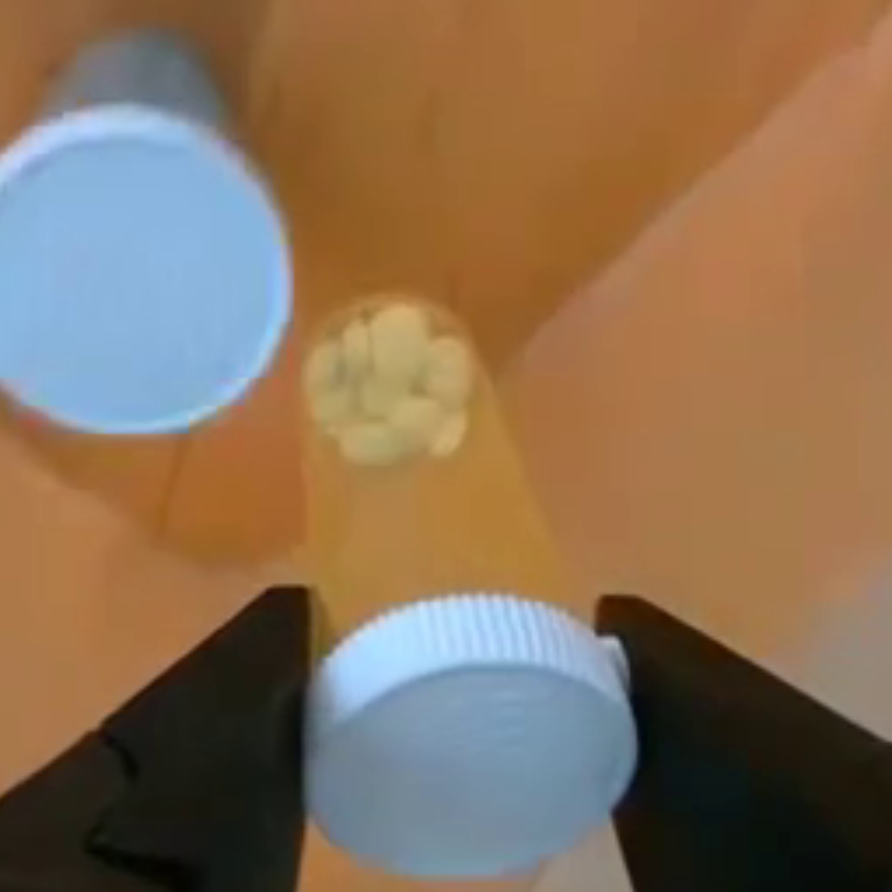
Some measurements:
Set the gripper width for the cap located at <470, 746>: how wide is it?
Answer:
about 2.5 cm
